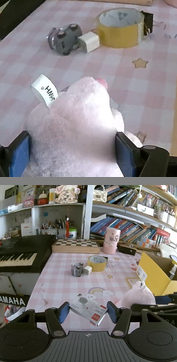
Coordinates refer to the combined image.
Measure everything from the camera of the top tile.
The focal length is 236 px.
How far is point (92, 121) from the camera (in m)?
0.127
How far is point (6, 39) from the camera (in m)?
0.499
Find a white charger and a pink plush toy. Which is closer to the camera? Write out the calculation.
White charger: pixel (88, 41), depth ~ 40.1 cm
Pink plush toy: pixel (76, 126), depth ~ 12.4 cm
Compare the depths: 12.4 < 40.1
Closer to the camera: pink plush toy
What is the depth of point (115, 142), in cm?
12.6
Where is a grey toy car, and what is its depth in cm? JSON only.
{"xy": [64, 36], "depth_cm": 39.8}
